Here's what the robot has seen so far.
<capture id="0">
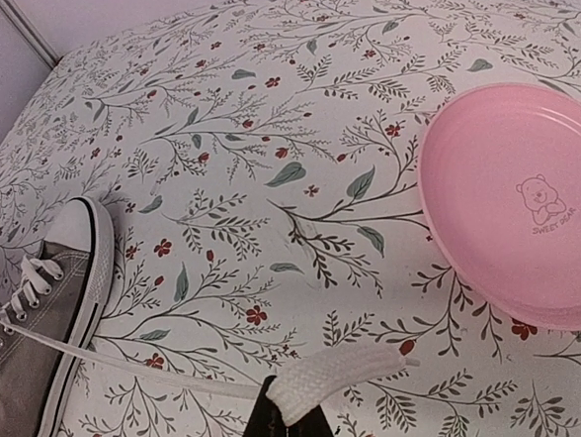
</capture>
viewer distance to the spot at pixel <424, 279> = 21 cm.
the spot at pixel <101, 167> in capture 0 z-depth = 35 cm.
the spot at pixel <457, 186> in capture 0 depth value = 22 cm.
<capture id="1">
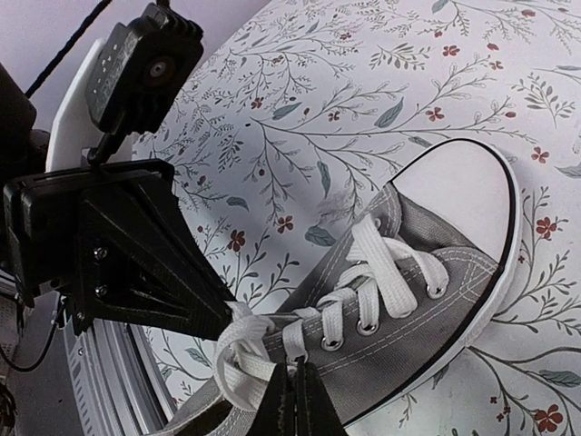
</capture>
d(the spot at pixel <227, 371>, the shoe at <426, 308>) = 9 cm.
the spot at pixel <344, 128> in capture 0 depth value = 28 cm.
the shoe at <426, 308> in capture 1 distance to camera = 12 cm.
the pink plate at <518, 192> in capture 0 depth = 21 cm.
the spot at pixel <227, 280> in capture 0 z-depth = 24 cm.
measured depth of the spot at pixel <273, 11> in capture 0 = 42 cm.
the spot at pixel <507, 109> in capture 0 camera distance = 23 cm.
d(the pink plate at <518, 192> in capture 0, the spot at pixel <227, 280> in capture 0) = 23 cm.
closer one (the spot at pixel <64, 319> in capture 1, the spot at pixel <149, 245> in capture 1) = The spot at pixel <149, 245> in capture 1.
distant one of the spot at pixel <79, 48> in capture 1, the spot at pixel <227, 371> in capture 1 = The spot at pixel <79, 48> in capture 1.
